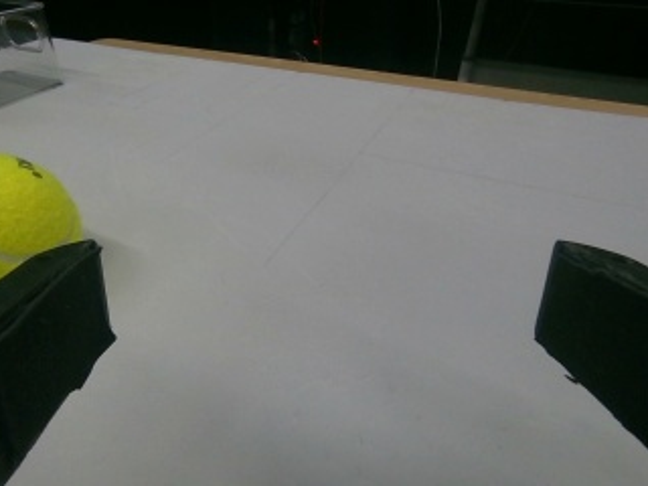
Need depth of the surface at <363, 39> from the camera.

1552 mm.

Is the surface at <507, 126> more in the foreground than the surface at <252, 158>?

No.

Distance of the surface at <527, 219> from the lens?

251 mm.

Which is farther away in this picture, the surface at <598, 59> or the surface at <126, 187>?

The surface at <598, 59>.

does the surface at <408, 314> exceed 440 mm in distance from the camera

No.

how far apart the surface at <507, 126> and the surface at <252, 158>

199 mm.

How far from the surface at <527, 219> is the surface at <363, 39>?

1476 mm.

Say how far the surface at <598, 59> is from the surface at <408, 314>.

1532 mm.

